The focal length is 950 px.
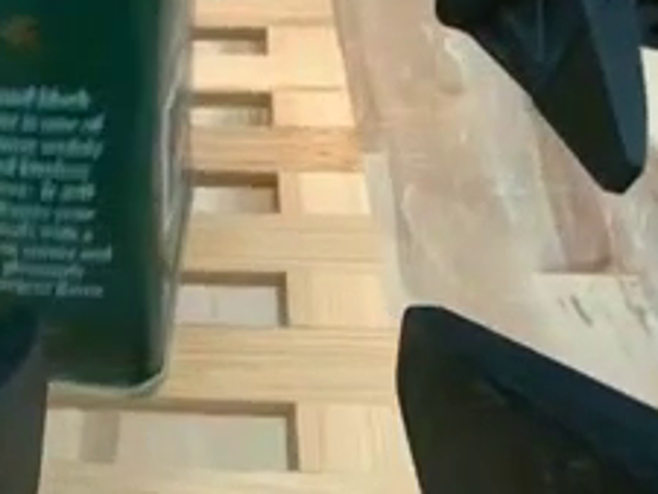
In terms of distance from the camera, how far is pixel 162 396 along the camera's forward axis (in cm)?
14.1

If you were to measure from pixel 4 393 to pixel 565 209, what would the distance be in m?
0.399

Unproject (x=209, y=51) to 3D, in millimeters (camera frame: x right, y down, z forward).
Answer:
(-28, -46, 220)

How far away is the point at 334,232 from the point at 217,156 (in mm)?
29

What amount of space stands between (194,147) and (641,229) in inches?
12.18

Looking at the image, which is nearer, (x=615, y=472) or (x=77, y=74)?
(x=615, y=472)

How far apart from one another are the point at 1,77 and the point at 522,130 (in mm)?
422

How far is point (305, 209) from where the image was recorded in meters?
0.179

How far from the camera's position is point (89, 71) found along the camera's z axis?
103mm

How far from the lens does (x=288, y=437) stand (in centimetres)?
14.1

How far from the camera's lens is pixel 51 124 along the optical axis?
4.22 inches

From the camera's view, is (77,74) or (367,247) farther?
(367,247)

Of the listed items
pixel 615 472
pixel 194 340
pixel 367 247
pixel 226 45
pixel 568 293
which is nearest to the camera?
pixel 615 472

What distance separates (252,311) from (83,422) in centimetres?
3.7

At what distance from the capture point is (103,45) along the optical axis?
101 millimetres

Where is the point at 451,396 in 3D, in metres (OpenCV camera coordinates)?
(0.011, 0.014, 0.097)

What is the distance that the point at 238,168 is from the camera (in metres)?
0.184

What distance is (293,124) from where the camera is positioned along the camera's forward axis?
19.8cm

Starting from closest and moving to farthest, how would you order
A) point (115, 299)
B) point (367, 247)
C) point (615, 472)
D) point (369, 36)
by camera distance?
point (615, 472), point (115, 299), point (367, 247), point (369, 36)

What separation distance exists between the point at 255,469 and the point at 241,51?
0.385ft

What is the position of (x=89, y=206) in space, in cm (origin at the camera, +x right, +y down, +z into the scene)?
(-3.0, -0.5, 11.6)

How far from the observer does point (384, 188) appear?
456 mm

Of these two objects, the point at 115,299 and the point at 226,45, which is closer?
the point at 115,299
